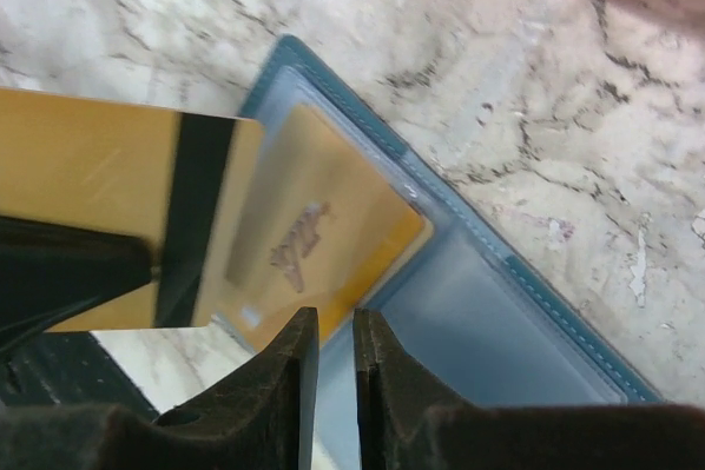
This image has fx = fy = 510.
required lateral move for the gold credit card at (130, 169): left
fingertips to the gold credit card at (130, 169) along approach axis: 0.2 in
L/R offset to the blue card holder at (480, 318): right by 1.6 in
